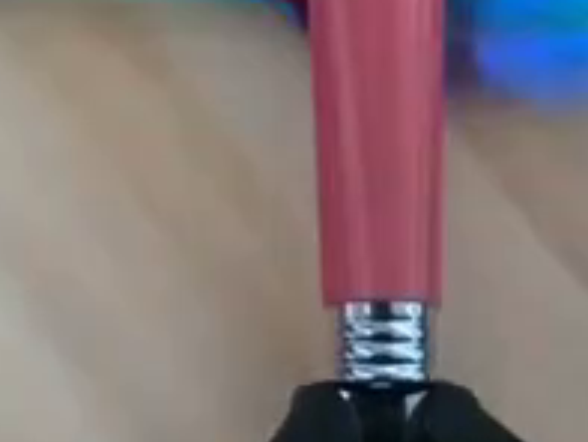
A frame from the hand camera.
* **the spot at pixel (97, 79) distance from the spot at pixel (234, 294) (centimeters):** 4
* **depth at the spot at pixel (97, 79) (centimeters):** 14
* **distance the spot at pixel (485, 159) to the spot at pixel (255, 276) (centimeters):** 4
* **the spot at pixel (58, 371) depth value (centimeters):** 13
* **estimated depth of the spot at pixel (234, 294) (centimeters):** 13
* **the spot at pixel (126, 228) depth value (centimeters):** 13
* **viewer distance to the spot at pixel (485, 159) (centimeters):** 13
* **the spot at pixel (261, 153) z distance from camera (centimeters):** 14
